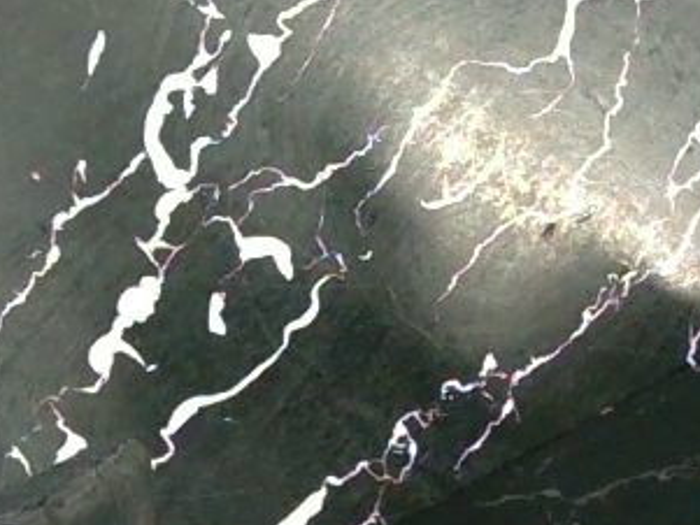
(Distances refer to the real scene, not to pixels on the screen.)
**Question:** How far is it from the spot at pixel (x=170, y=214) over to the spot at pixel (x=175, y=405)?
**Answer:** Approximately 2.0 inches

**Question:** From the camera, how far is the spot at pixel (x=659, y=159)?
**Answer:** Approximately 10.4 inches

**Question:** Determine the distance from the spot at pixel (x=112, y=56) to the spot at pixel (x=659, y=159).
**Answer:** Approximately 5.5 inches

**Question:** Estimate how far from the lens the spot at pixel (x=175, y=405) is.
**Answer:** Approximately 10.5 inches

